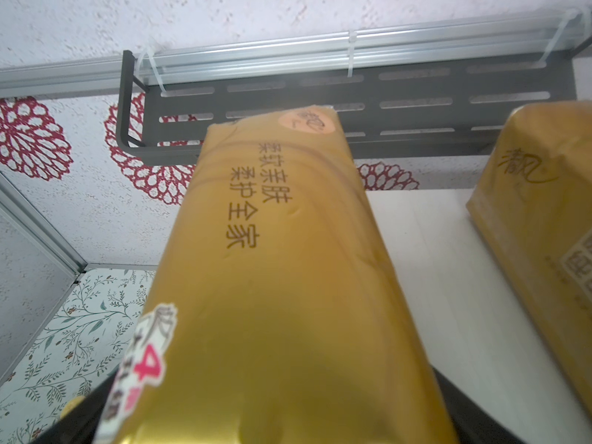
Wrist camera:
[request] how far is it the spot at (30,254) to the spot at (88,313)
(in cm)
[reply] About 20.5 cm
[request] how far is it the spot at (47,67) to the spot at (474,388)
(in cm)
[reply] About 52.4 cm
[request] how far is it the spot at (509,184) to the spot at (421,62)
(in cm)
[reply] About 20.5 cm
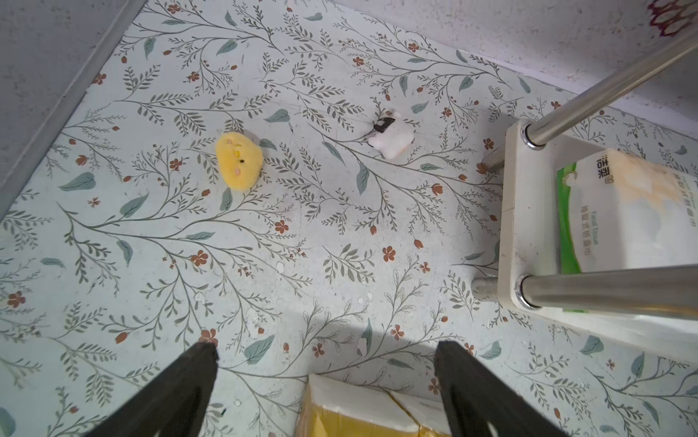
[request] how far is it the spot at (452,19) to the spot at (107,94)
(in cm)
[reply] About 48.1 cm
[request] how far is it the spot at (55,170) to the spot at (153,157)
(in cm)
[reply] About 9.6 cm
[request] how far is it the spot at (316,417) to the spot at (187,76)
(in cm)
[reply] About 36.6 cm
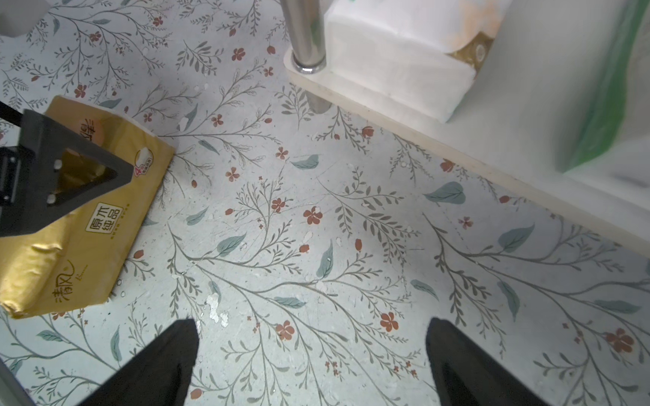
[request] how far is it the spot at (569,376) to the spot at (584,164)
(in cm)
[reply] About 15.6 cm
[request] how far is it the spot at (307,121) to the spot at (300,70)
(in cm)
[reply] About 6.7 cm
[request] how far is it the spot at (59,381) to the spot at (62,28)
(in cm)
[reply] About 40.8 cm
